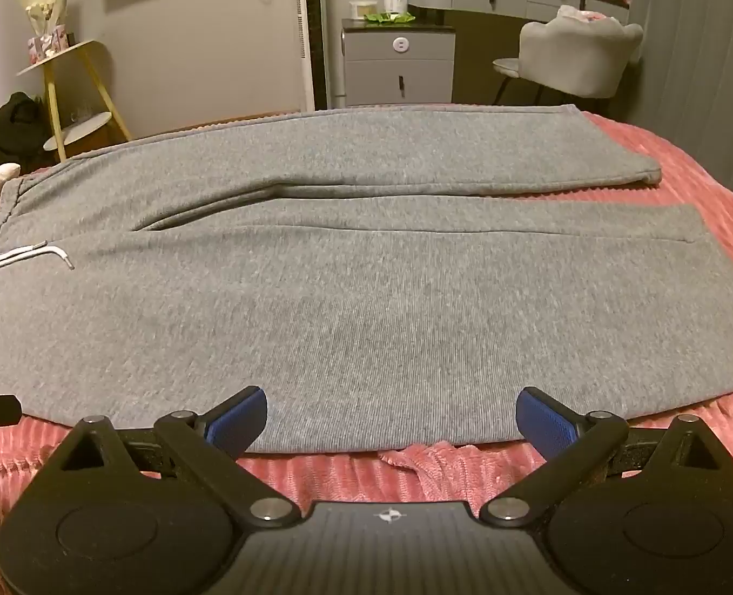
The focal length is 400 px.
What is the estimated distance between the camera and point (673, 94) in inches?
39.90

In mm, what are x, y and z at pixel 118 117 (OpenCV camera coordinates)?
(-1198, -853, 1521)

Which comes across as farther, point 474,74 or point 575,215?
point 474,74

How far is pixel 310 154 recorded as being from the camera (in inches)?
14.96

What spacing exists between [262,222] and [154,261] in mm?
96

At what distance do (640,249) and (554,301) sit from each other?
0.141 meters

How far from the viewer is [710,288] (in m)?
0.276

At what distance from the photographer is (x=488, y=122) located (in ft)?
1.552

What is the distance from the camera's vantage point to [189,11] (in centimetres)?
134.4

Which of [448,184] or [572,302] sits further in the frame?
[448,184]

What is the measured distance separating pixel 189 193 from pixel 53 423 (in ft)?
0.765

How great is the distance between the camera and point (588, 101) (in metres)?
1.269

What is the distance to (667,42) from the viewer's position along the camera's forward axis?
94.2cm

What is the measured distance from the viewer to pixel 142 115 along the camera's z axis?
1.617 meters

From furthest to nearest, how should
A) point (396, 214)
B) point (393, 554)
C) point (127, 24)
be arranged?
1. point (127, 24)
2. point (396, 214)
3. point (393, 554)

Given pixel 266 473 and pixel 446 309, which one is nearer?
pixel 266 473

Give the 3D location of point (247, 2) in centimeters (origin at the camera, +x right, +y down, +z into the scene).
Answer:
(-54.5, -129.5, 137.0)

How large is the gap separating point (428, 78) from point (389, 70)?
0.487ft

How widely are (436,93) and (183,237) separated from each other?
1345mm

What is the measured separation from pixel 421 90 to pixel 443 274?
4.333ft

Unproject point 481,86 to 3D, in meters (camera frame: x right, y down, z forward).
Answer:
(0.443, -0.837, 1.394)

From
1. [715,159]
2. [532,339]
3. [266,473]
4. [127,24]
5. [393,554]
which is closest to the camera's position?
[393,554]

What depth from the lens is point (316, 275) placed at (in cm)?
27.9
